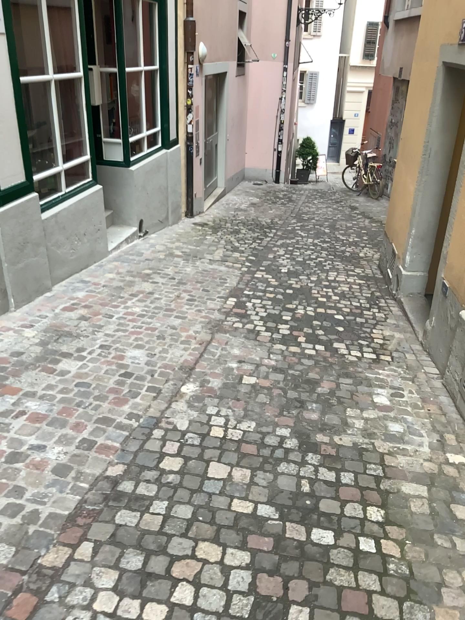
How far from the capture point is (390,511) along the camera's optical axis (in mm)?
2223

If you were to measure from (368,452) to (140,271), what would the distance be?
2967 mm

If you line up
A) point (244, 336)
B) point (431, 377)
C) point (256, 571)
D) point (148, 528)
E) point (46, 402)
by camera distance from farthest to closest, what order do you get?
1. point (244, 336)
2. point (431, 377)
3. point (46, 402)
4. point (148, 528)
5. point (256, 571)

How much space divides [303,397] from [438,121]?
8.77ft

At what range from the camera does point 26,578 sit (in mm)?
1805

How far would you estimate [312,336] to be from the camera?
12.9 feet

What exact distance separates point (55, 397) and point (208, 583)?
4.83 ft

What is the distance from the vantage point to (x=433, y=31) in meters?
4.13

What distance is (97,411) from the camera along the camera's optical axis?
2.79m

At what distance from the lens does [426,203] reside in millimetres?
4523

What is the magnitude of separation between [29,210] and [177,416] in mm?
2147

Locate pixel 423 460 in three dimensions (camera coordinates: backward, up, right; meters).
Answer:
(-2.58, -0.78, 0.96)

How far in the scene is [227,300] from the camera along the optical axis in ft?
14.6

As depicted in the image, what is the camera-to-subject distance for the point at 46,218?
14.1ft

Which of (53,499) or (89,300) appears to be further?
(89,300)

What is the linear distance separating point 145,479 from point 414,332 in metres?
2.67

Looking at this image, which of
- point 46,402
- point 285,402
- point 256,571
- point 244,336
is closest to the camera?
point 256,571

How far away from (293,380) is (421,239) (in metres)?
2.18

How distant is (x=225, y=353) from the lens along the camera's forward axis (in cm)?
357

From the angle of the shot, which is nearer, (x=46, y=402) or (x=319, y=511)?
(x=319, y=511)

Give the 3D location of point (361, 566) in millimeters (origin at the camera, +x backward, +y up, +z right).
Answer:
(-1931, -986, 484)

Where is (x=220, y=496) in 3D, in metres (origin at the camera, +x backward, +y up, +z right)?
(-2.26, -0.85, -0.05)
